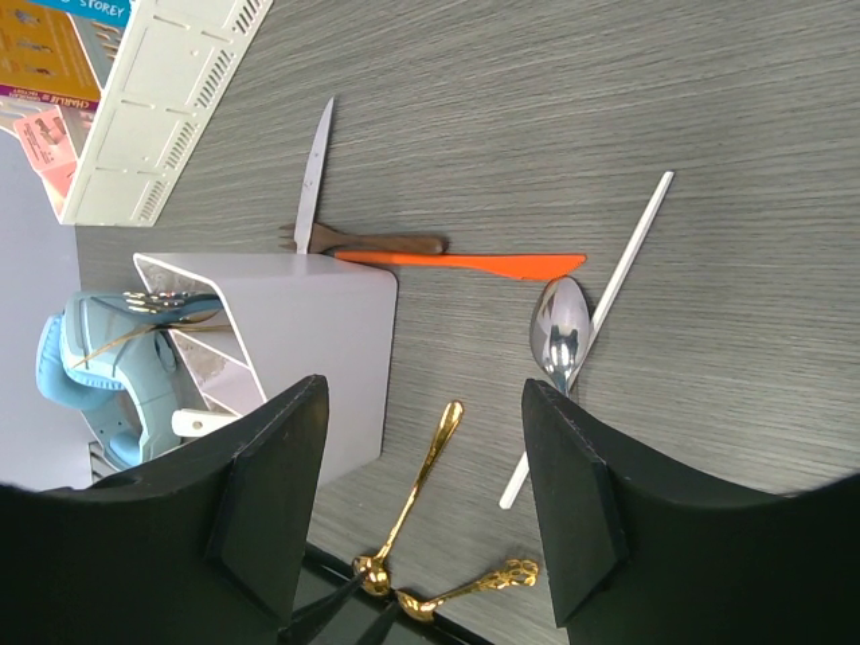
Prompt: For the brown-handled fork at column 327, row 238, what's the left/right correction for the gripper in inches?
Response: 3.0 in to the left

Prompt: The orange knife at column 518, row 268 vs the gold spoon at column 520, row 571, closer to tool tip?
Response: the orange knife

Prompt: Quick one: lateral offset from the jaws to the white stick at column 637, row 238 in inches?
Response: 4.0 in to the right

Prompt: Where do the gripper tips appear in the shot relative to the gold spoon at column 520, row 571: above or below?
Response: above

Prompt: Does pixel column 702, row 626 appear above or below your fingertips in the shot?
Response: below

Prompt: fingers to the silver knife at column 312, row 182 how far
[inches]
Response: 11.3 in

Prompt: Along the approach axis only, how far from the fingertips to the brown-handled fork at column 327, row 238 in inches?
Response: 8.5 in

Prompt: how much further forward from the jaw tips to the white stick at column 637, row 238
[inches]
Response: 4.4 in

